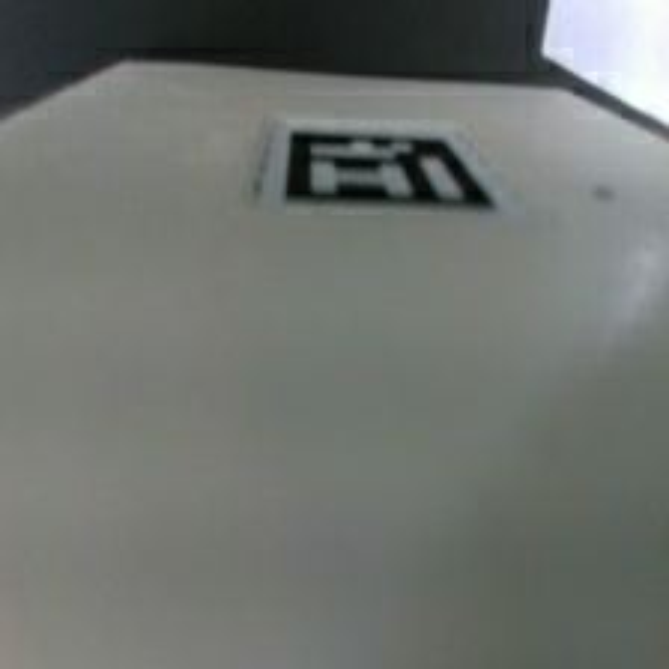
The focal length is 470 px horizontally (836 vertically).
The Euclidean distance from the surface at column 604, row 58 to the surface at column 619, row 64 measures 0.3 cm.
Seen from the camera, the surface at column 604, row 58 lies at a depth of 9.9 cm.
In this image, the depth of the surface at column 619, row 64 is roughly 9.9 cm.
